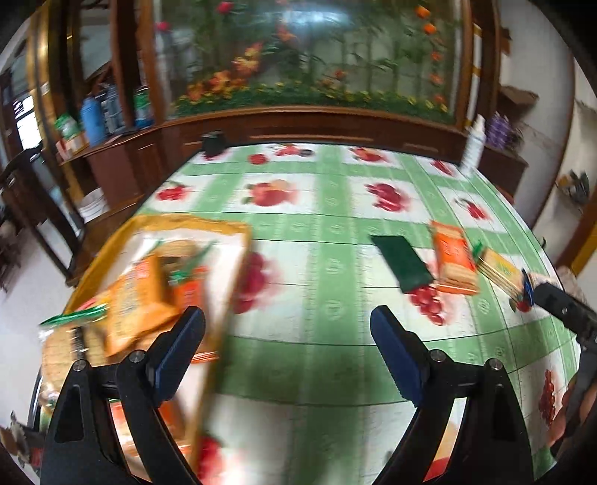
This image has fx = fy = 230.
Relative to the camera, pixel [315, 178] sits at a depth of 42.0 centimeters.
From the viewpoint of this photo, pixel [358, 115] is 102.7 centimeters away.
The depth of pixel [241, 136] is 115.6 centimeters.
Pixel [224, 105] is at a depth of 106.3 centimeters.
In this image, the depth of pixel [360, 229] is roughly 31.2 centimeters.
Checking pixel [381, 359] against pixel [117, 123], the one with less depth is pixel [381, 359].
